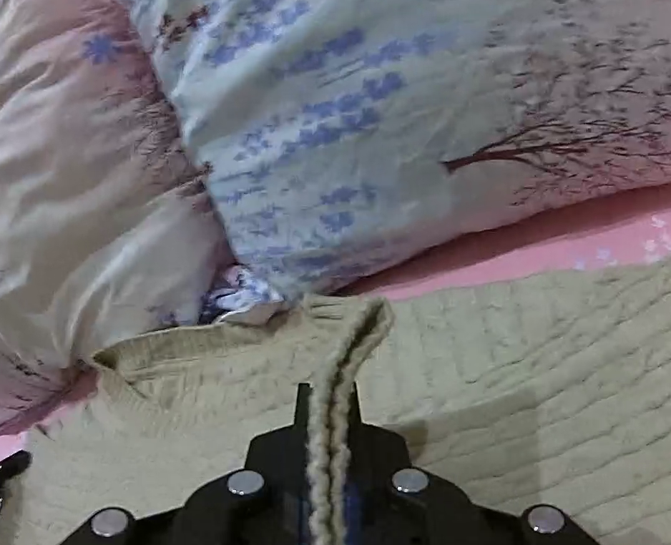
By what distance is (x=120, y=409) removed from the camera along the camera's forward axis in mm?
280

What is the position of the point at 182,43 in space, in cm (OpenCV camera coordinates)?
(-8.0, -12.2, 20.0)

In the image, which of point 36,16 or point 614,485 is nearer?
point 614,485

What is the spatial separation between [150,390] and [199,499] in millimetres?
230

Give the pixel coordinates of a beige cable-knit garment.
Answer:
(579, 394)

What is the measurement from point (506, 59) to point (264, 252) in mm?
158

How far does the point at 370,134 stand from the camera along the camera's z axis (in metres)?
0.180

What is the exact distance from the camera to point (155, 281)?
0.886ft

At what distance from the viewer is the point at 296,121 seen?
19.2 cm

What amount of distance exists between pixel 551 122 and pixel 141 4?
0.725 ft

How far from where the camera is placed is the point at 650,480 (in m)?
0.098

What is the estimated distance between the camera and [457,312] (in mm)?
190

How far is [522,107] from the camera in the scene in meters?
0.154

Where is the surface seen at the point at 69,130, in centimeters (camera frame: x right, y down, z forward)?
(-16.3, -8.9, 22.5)

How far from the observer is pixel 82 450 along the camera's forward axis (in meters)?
0.277

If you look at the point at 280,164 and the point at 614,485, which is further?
the point at 280,164

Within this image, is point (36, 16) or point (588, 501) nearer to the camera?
point (588, 501)

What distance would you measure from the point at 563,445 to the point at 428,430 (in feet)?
0.177
